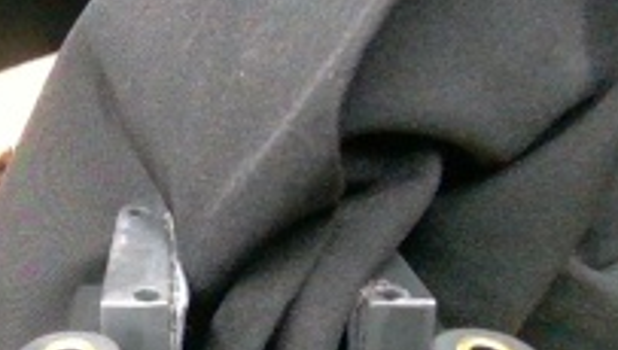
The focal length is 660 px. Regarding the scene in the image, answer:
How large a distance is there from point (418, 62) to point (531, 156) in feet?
0.091

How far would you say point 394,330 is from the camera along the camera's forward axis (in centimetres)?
8.5

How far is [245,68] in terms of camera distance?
96 mm

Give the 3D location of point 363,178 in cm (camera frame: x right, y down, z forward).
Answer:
(0.7, 0.1, 9.8)

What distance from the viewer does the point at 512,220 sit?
0.115m

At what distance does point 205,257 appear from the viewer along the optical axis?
0.295 ft

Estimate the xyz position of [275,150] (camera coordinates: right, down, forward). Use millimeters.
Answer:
(-5, -3, 87)

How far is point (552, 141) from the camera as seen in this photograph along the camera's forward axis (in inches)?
4.46

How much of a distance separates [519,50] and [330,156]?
0.117 feet

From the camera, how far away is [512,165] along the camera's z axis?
113 mm

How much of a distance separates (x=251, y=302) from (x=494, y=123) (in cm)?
4.5

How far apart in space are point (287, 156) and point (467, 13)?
1.36 inches

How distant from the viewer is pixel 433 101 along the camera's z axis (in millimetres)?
99

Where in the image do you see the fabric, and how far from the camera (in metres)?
(391, 95), 0.097 metres

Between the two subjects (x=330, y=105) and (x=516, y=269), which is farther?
(x=516, y=269)

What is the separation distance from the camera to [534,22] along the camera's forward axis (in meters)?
0.104
